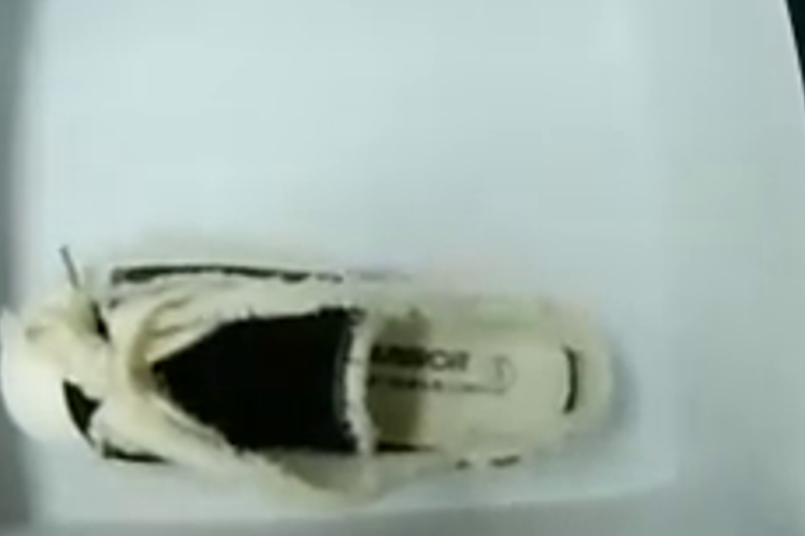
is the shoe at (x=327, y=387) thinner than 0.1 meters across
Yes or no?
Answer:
yes
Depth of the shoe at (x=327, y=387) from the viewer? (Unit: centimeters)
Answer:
27.8 centimeters
